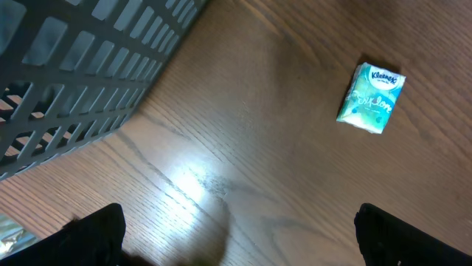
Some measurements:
L/R offset to the green pack from the tips? Use a full sentence.
=> The TCP must translate sideways to align with the green pack, by 159 mm to the right.
How far ahead of the fingertips, along the approach axis, is the green pack? Use a full sentence.
=> For the fingertips to be even with the green pack, the arm must advance 202 mm.
